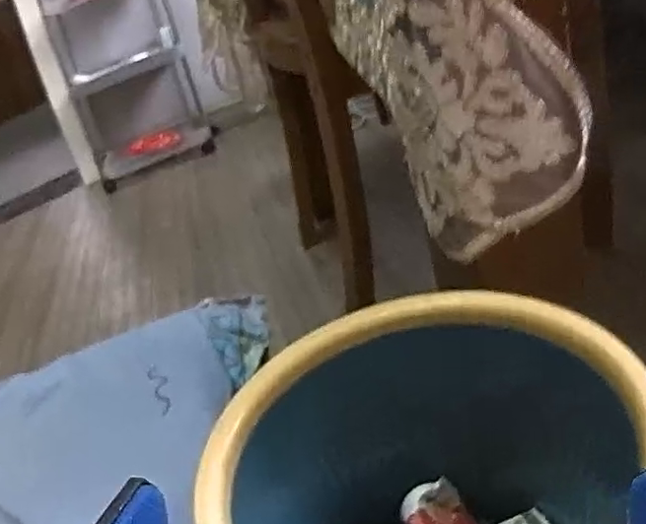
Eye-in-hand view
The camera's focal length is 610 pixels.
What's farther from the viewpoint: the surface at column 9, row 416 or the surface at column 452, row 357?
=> The surface at column 9, row 416.
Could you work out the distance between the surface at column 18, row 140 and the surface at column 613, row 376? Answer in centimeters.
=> Approximately 325.3 cm.
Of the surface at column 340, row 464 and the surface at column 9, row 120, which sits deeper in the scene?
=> The surface at column 9, row 120.
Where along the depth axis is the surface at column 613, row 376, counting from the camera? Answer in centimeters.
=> Approximately 31.1 cm.
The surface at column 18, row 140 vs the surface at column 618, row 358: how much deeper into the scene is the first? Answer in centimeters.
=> Approximately 260.9 cm.
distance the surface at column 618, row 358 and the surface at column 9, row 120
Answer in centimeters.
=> Approximately 377.7 cm.
